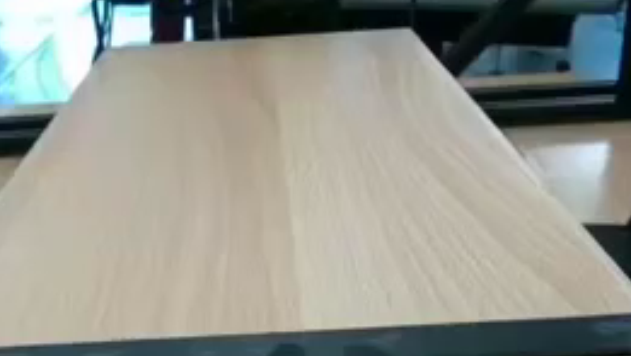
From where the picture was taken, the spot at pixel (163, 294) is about 8.4 inches away.
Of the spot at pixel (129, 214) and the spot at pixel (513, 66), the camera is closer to the spot at pixel (129, 214).
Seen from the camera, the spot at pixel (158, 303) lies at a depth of 8.2 inches.
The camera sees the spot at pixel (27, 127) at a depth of 31.1 inches.
